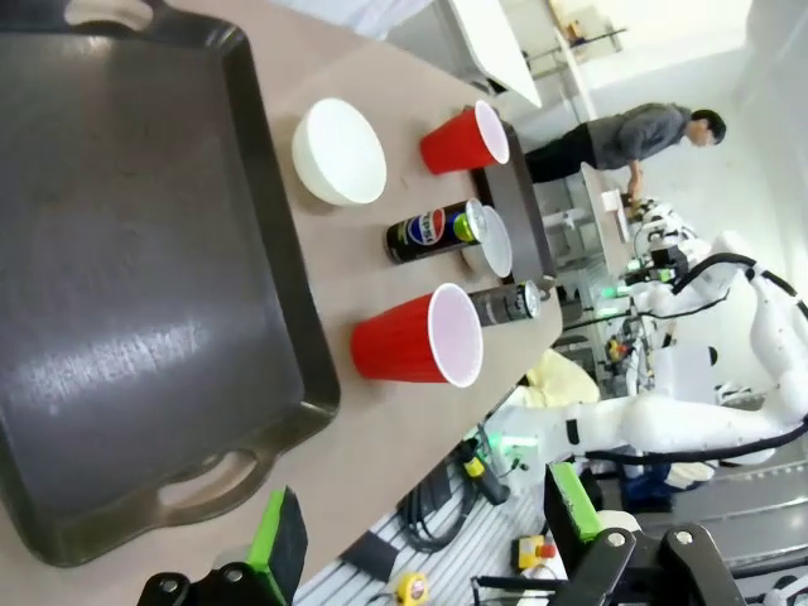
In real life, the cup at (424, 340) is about 0.128 metres long.
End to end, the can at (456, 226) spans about 0.118 metres.
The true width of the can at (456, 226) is 0.046 metres.
